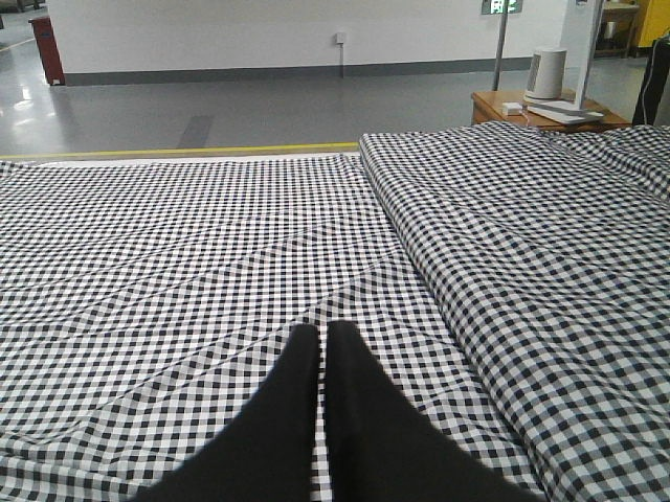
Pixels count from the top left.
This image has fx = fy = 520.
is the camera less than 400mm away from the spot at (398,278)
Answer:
nope
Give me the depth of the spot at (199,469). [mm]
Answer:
65mm
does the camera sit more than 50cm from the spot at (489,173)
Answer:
yep
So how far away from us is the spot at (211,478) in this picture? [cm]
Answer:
6cm
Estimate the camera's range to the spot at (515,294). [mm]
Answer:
744mm
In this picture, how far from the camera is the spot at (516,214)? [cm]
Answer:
98cm
